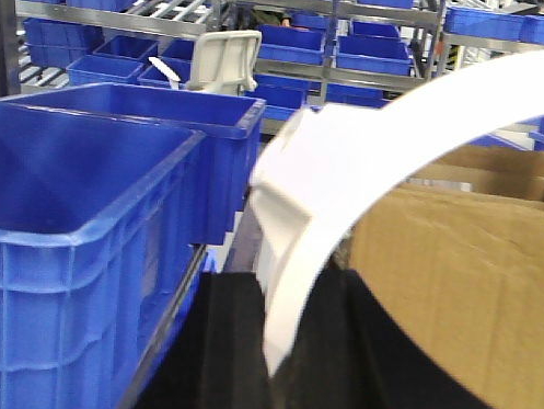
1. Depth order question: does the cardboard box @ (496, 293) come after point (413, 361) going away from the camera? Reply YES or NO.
YES
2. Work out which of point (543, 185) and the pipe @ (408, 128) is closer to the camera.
The pipe @ (408, 128)
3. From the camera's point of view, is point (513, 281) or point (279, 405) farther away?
Point (513, 281)
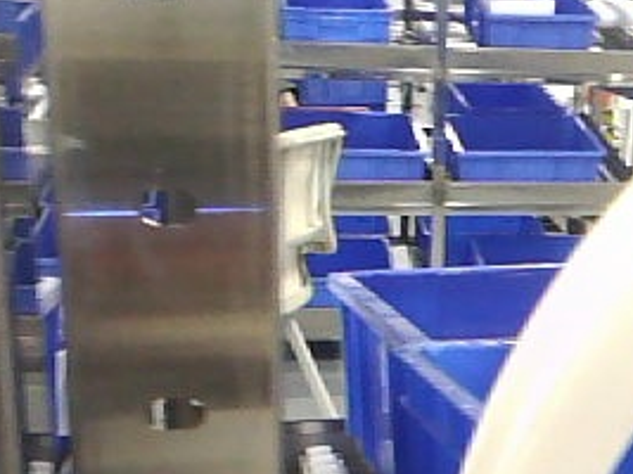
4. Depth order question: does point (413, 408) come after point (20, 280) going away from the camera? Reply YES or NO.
YES
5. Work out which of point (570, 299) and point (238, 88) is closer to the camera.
Point (570, 299)
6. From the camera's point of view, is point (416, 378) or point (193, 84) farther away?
Point (416, 378)
